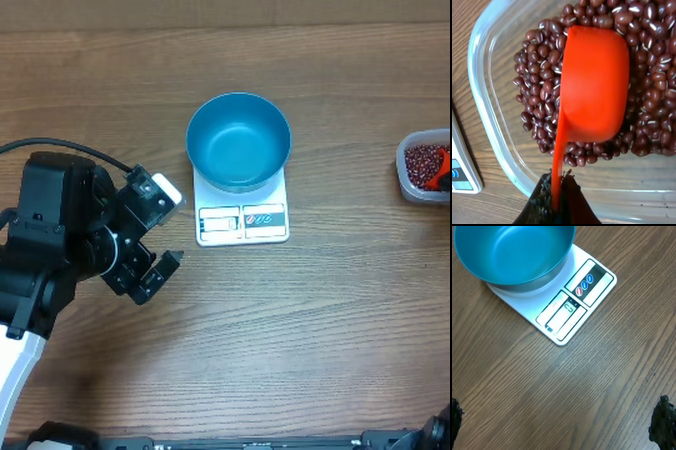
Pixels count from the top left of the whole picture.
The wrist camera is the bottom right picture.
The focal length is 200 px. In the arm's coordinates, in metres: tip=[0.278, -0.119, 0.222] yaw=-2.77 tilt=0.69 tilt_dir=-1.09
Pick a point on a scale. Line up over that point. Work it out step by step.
Scale: pixel (591, 288)
Where the gripper would land: (570, 392)
Error right in the image ≈ 0.034 m
Error up in the image ≈ 0.167 m
Image right, in the arm's axes = (cos(yaw), sin(yaw)) = (cos(-2.77), sin(-2.77)) = (-0.932, -0.363)
Image up, in the arm's axes = (-sin(yaw), cos(yaw)) = (0.363, -0.932)
Move = error right · image right + error up · image up = 0.034 · (-0.932, -0.363) + 0.167 · (0.363, -0.932) = (0.029, -0.168) m
Goal = tip + move = (0.278, -0.119) + (0.029, -0.168) = (0.307, -0.287) m
Length of the move = √(0.029² + (-0.168)²) = 0.170 m
Already lined up (within 0.02 m)? 0.170 ≥ 0.02, so no
